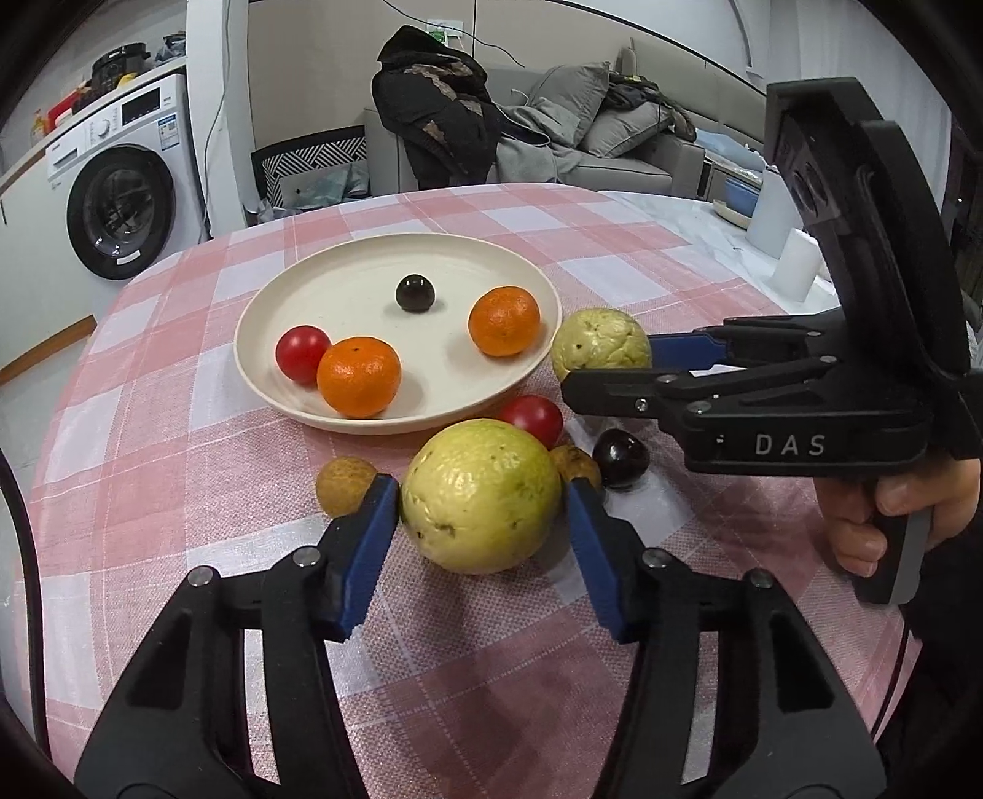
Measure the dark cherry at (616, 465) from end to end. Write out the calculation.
Physical size ≈ 2.6 cm
Opposite edges: (605, 488), (632, 434)
Apparent size = sqrt((632 - 605)^2 + (488 - 434)^2) = 60 px
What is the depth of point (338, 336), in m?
0.221
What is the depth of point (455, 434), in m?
0.116
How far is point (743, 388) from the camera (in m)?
0.097
